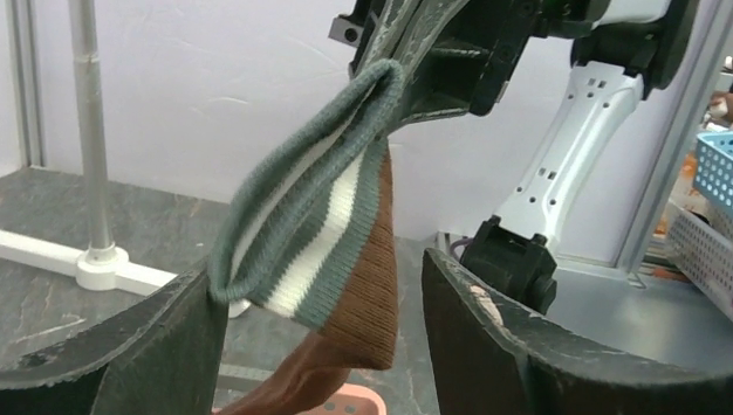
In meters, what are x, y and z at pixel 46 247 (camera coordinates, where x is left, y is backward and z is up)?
(0.385, -0.579, -0.048)

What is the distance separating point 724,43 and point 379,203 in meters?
0.75

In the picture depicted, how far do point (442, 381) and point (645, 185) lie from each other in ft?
2.56

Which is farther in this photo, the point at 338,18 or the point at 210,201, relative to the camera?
the point at 210,201

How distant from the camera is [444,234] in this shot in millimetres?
850

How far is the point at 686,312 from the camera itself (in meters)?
0.74

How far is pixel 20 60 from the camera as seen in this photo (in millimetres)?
792

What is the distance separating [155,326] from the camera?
0.283ft

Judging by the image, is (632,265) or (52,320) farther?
(632,265)

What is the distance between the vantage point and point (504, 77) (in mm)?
204

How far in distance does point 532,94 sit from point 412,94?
25.34 inches

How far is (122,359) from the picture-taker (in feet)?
0.23

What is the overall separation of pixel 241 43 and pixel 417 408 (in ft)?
1.91

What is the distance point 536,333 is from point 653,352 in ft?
2.12

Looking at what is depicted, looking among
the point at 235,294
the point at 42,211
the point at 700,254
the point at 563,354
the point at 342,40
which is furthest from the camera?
the point at 700,254

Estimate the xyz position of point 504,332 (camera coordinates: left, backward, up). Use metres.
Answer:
(-0.023, -0.087, -0.021)

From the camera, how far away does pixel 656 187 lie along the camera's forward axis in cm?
77.5

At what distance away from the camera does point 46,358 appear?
0.07 meters

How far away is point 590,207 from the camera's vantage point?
2.652 feet

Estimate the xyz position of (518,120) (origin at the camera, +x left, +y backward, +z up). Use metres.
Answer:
(-0.227, -0.777, 0.131)

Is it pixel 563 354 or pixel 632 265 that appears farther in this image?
pixel 632 265

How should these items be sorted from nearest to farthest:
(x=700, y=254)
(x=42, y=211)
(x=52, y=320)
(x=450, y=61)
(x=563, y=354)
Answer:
(x=563, y=354) < (x=450, y=61) < (x=52, y=320) < (x=42, y=211) < (x=700, y=254)

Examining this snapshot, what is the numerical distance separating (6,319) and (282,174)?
51.3 cm
